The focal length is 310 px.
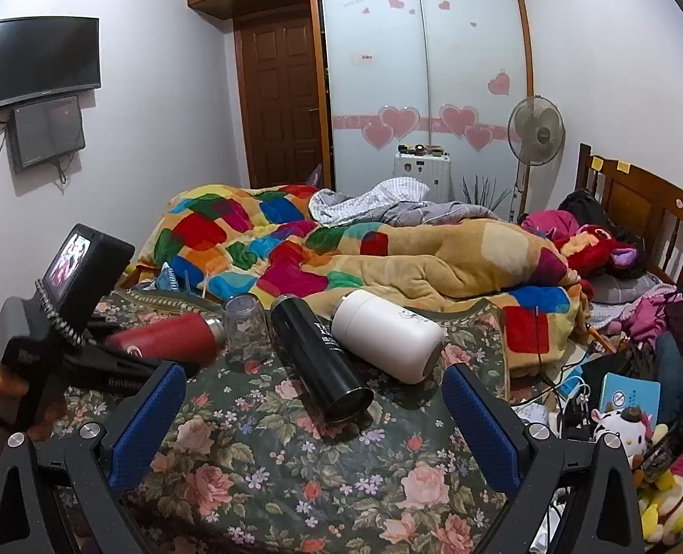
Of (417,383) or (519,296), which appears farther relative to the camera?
(519,296)

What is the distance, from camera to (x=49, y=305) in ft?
0.398

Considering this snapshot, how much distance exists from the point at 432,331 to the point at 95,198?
5.458 feet

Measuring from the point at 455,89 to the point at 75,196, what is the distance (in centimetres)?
240.3

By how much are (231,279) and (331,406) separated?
0.550 m

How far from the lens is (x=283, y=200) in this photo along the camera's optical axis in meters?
1.150

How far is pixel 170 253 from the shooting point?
806 millimetres

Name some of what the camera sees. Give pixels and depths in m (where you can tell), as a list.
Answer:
- clear glass jar (246, 329)
- white cup (385, 335): 0.358 m
- floral cloth (295, 488): 0.262 m
- colourful quilt (295, 250): 0.838 m
- red cup (161, 342): 0.256 m
- black cup (321, 359): 0.346 m

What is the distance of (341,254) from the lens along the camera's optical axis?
2.771 ft

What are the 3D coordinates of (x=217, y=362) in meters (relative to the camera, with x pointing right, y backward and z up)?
(-0.183, -0.416, -0.127)

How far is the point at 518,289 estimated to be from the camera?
65.7 cm

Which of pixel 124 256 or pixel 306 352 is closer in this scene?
pixel 124 256

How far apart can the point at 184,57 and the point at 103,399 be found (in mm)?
2477

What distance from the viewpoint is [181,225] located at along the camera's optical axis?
2.822 feet

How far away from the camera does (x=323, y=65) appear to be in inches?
69.60

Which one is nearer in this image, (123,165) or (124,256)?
(124,256)

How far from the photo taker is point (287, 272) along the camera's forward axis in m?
0.756

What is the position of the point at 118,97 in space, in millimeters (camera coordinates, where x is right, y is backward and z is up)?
(-1241, -1177, 1051)
